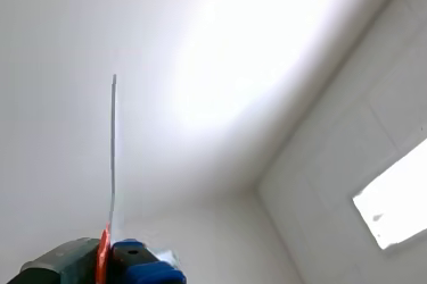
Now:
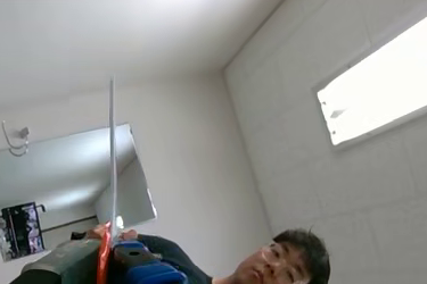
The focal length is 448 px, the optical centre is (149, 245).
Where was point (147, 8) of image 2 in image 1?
[175, 149]
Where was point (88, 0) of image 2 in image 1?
[120, 153]
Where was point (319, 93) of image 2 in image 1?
[355, 200]
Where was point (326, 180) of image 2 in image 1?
[381, 283]
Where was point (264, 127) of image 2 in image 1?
[306, 236]
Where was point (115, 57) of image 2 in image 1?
[150, 193]
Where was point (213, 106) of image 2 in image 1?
[250, 221]
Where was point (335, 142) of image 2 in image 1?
[383, 246]
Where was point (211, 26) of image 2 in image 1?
[236, 153]
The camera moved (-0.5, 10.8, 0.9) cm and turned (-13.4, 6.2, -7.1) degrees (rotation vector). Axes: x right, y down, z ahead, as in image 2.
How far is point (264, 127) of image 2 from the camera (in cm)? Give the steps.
In image 1: (306, 236)
Lens distortion: small
Corrected for the turn = (306, 236) rotated by (13.4, -6.2, 7.1) degrees = (263, 148)
Shift in y = 148 − 127 = 21 px
Pixels from centre = 148 − 245 = -97 px
Depth = (focal length × move down − pixels from centre × move ahead) ÷ shift = (448 × 10.8 − (-97) × 0.9) ÷ 21 = (4838.4 − (-87.3)) ÷ 21 = 4925.7 ÷ 21 = 234.6 cm
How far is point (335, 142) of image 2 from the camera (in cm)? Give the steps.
In image 1: (383, 246)
Lens distortion: small
Corrected for the turn = (383, 246) rotated by (13.4, -6.2, 7.1) degrees = (333, 168)
Shift in y = 168 − 142 = 26 px
Pixels from centre = 168 − 245 = -77 px
Depth = (focal length × move down − pixels from centre × move ahead) ÷ shift = (448 × 10.8 − (-77) × 0.9) ÷ 26 = (4838.4 − (-69.3)) ÷ 26 = 4907.7 ÷ 26 = 188.8 cm
